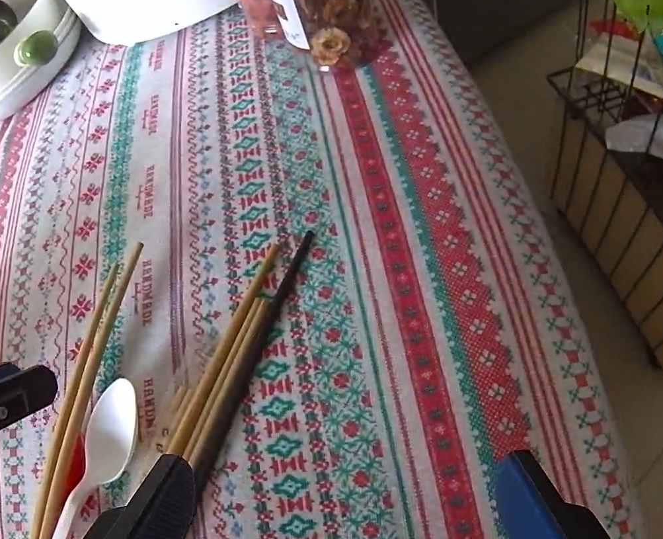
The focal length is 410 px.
The range from the camera to the patterned tablecloth at (x=412, y=341) is 0.210 m.
Given point (x=610, y=198) and the black chopstick at (x=273, y=315), the farther one from the lens is point (x=610, y=198).
Between point (x=507, y=328) and point (x=535, y=151), the greater distance from the camera belongs to point (x=535, y=151).
The z-distance from the camera to point (x=461, y=145) is 0.252 m.
From where the picture was taken, point (x=611, y=356) is about 0.463 m away.
Taking depth into account, the black chopstick at (x=273, y=315) and point (x=610, y=198) are 0.333 m apart.
Point (x=114, y=432) appears at a camera distance of 0.210 m.
Measured in 3D, the distance from point (x=535, y=151) to point (x=461, y=145) is 0.403 m.
